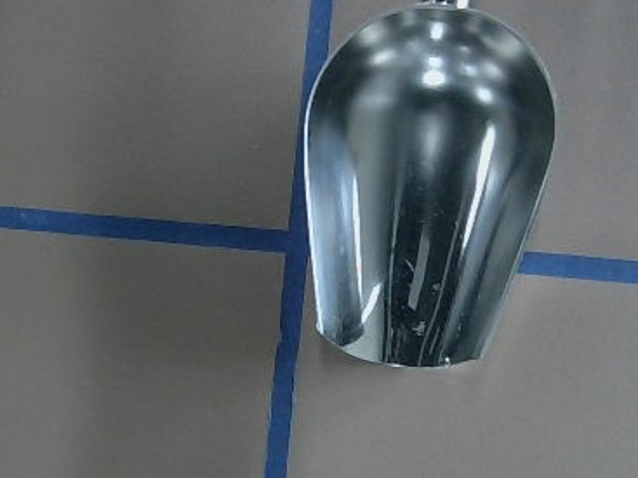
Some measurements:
Measured from the camera, the closer of the surface at (93, 256) and the surface at (451, 96) is the surface at (451, 96).
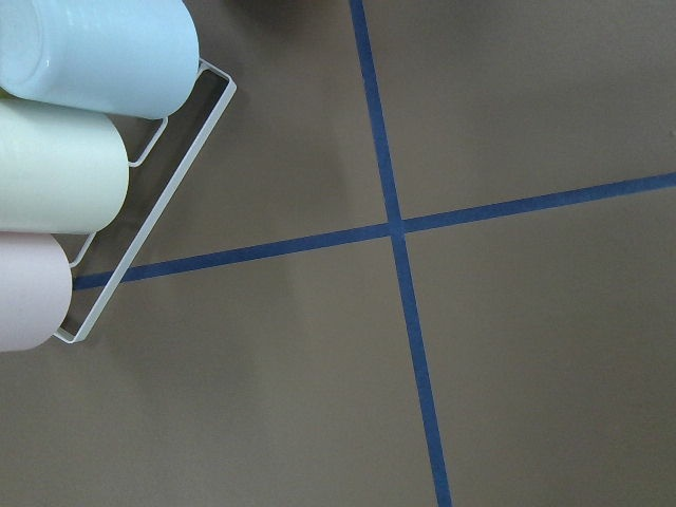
Measured from the camera, the closer of the surface at (483, 203) and the surface at (180, 61) is the surface at (180, 61).
